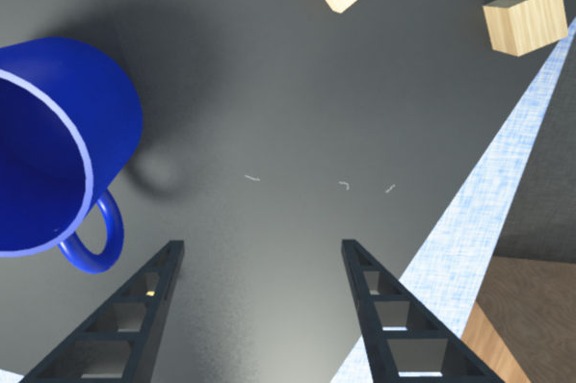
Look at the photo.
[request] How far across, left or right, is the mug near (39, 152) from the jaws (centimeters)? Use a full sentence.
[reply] I need to move sideways to line up with the mug near (39, 152), and the move is 14.0 cm left.
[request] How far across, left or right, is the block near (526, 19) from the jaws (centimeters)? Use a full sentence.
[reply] I need to move sideways to line up with the block near (526, 19), and the move is 13.5 cm right.
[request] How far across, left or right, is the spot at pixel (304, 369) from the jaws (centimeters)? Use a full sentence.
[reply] I need to move sideways to line up with the spot at pixel (304, 369), and the move is 3.2 cm right.
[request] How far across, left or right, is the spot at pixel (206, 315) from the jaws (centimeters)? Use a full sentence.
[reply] I need to move sideways to line up with the spot at pixel (206, 315), and the move is 4.4 cm left.
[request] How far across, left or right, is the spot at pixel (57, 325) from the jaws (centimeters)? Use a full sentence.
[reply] I need to move sideways to line up with the spot at pixel (57, 325), and the move is 15.7 cm left.
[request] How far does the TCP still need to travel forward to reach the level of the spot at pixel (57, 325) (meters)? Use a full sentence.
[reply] The axial distance from the jaws to the spot at pixel (57, 325) is 0.095 m.
